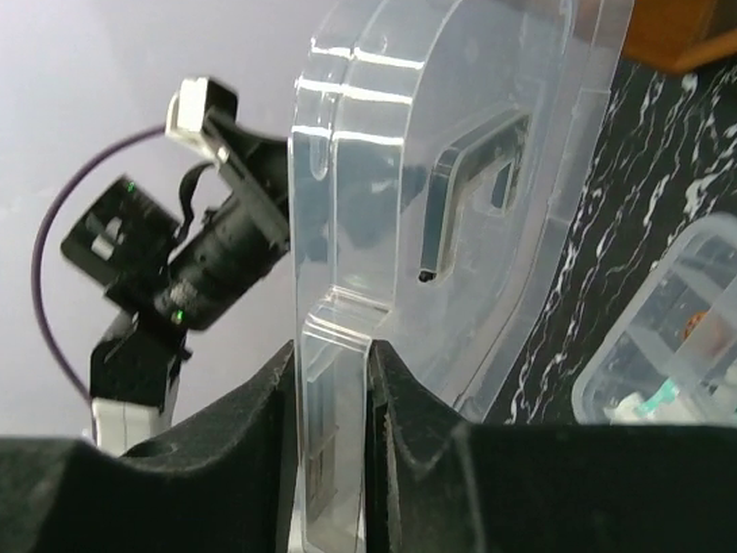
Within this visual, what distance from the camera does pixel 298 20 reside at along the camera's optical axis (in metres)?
0.69

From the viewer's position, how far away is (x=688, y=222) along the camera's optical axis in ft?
1.63

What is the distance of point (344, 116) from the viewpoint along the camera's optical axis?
0.368ft

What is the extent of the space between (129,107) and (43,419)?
49.0 centimetres

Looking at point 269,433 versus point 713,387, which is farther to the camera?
point 713,387

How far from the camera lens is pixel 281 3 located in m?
0.68

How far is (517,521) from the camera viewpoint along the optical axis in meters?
0.03

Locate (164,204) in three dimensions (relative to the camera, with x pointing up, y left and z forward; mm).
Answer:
(100, 285, 738)

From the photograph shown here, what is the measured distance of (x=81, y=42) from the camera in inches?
26.01

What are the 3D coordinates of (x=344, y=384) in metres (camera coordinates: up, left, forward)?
(-0.026, 0.006, 0.128)

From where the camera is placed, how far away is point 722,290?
27.9cm

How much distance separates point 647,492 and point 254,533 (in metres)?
0.06

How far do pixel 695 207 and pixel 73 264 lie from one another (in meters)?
0.53

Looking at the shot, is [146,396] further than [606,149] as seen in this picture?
No

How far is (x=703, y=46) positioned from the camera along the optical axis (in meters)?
0.51

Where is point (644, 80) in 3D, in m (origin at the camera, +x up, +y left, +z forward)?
(0.230, -0.324, 0.628)

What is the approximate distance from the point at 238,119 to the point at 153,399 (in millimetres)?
434

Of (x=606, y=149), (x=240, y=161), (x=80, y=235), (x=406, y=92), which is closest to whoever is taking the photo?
(x=406, y=92)

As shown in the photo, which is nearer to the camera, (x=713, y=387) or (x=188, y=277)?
(x=713, y=387)

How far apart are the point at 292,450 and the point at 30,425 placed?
2.845 ft

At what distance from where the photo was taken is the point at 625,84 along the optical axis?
2.188ft

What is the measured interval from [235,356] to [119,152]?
33.6 centimetres

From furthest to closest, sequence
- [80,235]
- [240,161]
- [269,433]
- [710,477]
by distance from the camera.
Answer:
[80,235], [240,161], [269,433], [710,477]
